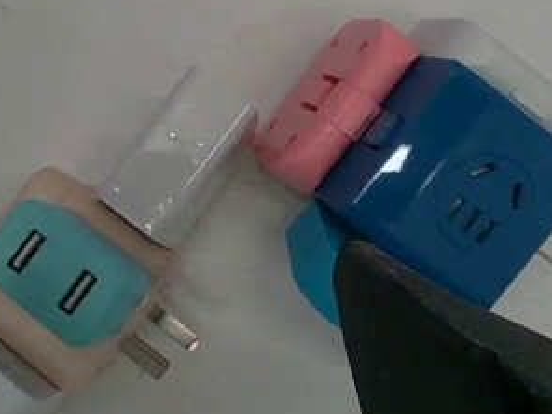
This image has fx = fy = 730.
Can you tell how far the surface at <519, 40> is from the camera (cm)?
I'd estimate 30.7 centimetres.
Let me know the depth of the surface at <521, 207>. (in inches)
Roughly 9.3 inches.
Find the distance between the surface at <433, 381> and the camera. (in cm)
10.6 centimetres, roughly.
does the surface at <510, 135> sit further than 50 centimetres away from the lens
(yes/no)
no
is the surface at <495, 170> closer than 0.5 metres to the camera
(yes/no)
yes
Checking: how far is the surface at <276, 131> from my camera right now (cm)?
Somewhere near 27.3 centimetres.
